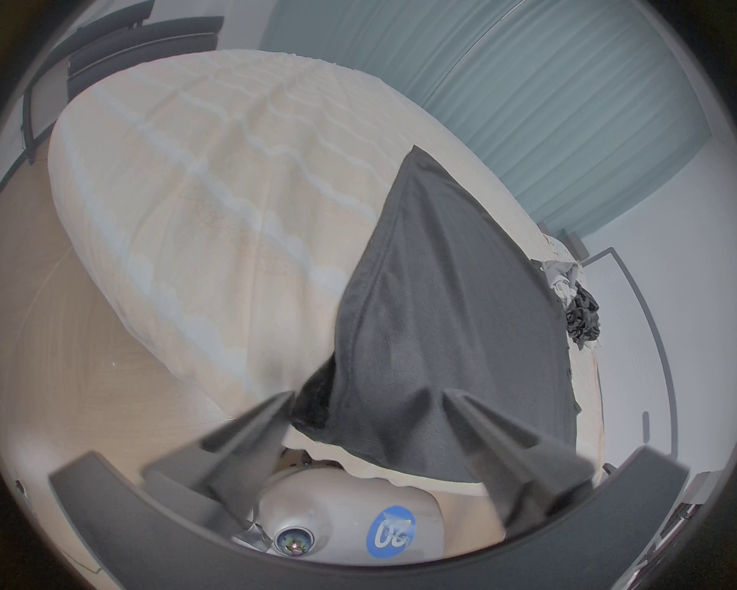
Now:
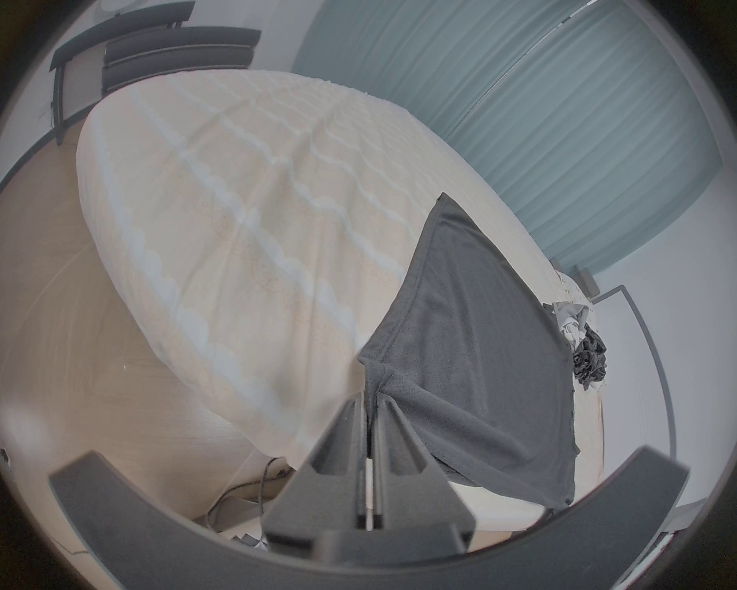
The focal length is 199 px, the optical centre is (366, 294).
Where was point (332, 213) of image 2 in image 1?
[287, 158]
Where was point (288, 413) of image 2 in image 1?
[232, 352]
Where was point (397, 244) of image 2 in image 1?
[360, 185]
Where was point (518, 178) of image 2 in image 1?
[499, 142]
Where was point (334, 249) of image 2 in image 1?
[286, 188]
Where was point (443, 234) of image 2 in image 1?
[417, 183]
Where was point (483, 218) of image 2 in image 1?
[461, 174]
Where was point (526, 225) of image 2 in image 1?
[510, 189]
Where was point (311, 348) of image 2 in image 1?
[257, 280]
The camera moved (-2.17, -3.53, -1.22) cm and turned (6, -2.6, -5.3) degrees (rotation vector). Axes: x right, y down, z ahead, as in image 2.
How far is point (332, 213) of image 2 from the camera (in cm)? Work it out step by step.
Match in image 1: (287, 158)
Lens distortion: too large to triangulate
Depth by eye ≈ 17.7 cm
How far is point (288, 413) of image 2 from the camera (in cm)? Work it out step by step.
Match in image 1: (232, 352)
Lens distortion: too large to triangulate
Depth by eye ≈ 9.9 cm
